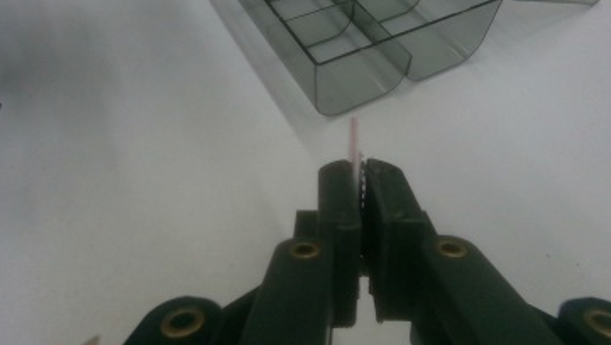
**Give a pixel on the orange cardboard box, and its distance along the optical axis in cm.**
This photo doesn't show any orange cardboard box.

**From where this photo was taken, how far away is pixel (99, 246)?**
Approximately 17.6 centimetres

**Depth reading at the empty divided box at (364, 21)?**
Approximately 23.2 centimetres

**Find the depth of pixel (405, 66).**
Approximately 20.7 centimetres

